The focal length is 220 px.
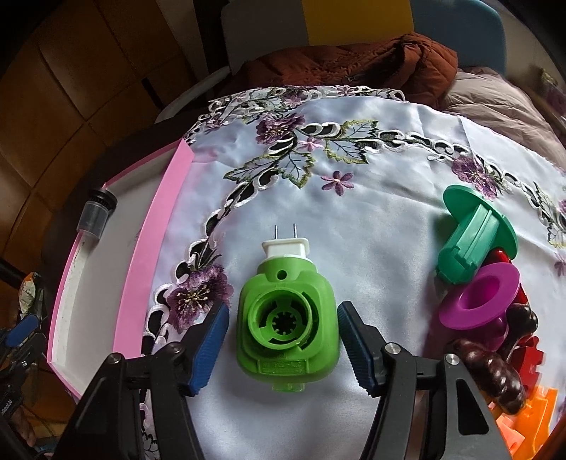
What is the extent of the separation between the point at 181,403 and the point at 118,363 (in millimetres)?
34

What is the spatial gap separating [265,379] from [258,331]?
0.077 ft

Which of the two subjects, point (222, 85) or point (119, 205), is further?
point (222, 85)

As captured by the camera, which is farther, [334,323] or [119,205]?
[119,205]

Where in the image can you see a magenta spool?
(482,300)

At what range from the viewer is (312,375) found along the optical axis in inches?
3.18

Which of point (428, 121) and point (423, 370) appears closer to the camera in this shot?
point (423, 370)

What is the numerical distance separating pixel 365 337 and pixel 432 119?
0.282 metres

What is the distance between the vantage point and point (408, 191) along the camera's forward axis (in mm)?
153

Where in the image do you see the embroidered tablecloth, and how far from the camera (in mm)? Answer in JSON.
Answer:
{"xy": [371, 219], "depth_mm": 148}

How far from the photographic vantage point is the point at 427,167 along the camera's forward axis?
160mm

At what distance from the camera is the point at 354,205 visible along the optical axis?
0.515 ft

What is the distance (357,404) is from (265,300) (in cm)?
8.1

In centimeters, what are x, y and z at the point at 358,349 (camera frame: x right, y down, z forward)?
(3.1, 4.2, 7.8)

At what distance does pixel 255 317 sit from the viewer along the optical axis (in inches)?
3.51

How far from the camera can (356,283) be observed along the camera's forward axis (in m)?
0.129

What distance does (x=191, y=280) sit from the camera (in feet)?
0.504

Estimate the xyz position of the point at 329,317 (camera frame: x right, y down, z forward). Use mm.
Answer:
(21, 31, 92)

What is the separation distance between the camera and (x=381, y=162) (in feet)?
0.566
